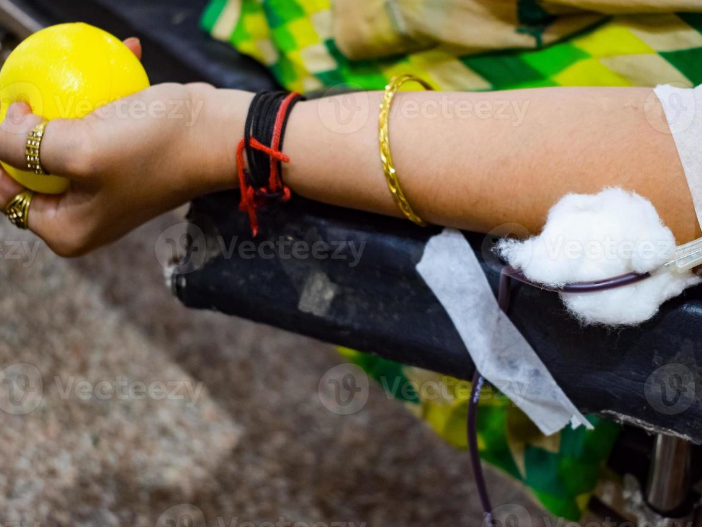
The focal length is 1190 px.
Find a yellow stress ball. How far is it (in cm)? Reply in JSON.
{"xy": [65, 80], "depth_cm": 49.5}
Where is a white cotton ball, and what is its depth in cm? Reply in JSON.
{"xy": [602, 255], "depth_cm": 43.1}
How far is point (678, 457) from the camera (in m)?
0.470
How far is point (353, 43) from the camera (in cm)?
54.6
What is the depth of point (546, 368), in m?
0.464
